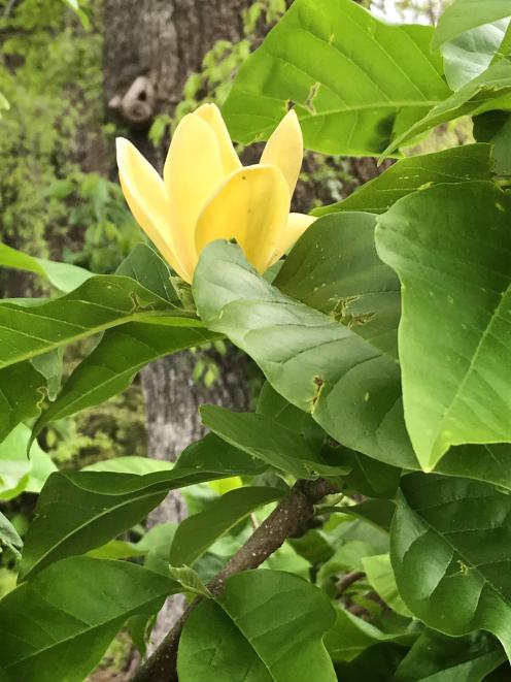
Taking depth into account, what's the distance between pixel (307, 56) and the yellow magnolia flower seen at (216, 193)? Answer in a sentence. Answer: The distance of pixel (307, 56) from the yellow magnolia flower seen at (216, 193) is about 205 millimeters.
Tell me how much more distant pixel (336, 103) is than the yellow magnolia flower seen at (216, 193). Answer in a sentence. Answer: Taking the yellow magnolia flower seen at (216, 193) as the reference, pixel (336, 103) is farther away by 191 millimeters.
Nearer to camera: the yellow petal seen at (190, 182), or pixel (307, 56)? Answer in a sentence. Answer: Comparing how far the yellow petal seen at (190, 182) and pixel (307, 56) are from the camera, the nearer is the yellow petal seen at (190, 182).
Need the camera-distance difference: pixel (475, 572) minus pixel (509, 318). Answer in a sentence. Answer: The depth offset of pixel (475, 572) relative to pixel (509, 318) is 72 millimeters.
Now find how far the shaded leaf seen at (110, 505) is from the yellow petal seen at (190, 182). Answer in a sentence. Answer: From the yellow petal seen at (190, 182) to the shaded leaf seen at (110, 505) it is 173 millimeters.
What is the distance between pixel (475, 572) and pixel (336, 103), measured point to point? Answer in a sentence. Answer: In the real scene, pixel (475, 572) and pixel (336, 103) are separated by 306 millimeters, point to point.
